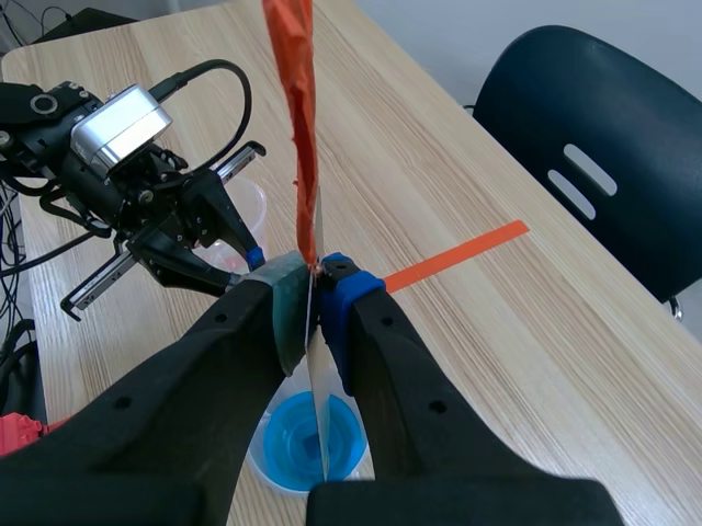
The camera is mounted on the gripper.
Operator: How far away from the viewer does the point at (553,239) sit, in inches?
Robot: It's about 19.8 inches away.
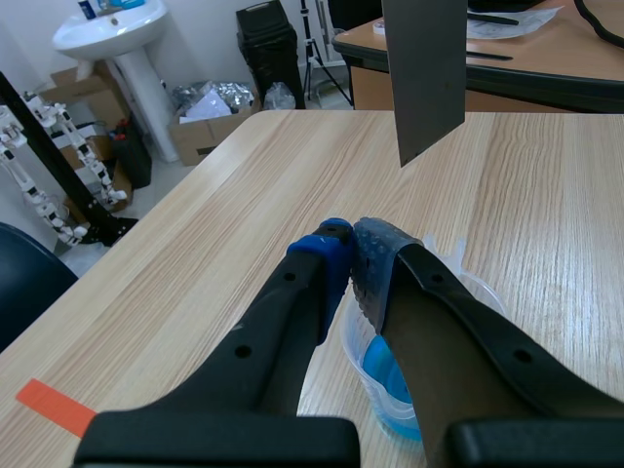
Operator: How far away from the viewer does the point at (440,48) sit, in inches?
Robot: It's about 6.1 inches away.
